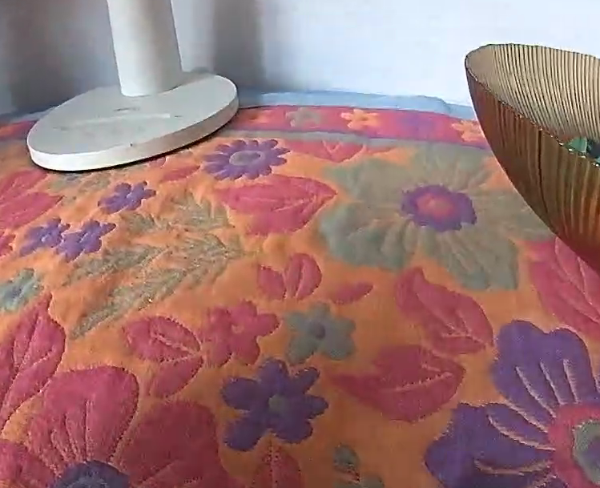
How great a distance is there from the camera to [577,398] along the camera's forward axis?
0.481 feet

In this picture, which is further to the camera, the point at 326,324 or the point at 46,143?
the point at 46,143

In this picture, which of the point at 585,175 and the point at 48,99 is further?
the point at 48,99

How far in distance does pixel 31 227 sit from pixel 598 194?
26.2 cm

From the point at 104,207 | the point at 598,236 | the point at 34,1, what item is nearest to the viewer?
the point at 598,236

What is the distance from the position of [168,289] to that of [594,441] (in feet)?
0.555

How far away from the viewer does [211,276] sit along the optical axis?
0.201 m

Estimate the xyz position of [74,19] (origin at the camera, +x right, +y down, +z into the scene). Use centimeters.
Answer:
(-20.8, -23.2, 41.1)

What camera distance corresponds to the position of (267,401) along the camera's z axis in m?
0.149

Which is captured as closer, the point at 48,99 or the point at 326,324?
the point at 326,324

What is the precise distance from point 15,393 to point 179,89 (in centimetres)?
27.5

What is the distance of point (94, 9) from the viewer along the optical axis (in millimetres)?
404

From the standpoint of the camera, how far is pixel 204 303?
0.188m

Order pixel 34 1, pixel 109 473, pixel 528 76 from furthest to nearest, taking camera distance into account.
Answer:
pixel 34 1 > pixel 528 76 > pixel 109 473

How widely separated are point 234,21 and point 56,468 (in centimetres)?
38.6

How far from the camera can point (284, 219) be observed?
0.234m

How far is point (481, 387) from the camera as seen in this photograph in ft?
0.498

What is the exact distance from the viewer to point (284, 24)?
0.402 metres

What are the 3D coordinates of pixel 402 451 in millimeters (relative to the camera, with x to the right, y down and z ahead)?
(31, 60, 133)

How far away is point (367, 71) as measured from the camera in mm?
415

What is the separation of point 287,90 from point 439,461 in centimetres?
37.4

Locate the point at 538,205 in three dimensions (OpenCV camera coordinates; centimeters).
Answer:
(9.8, -2.1, 19.0)

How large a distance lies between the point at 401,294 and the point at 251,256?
0.065 meters
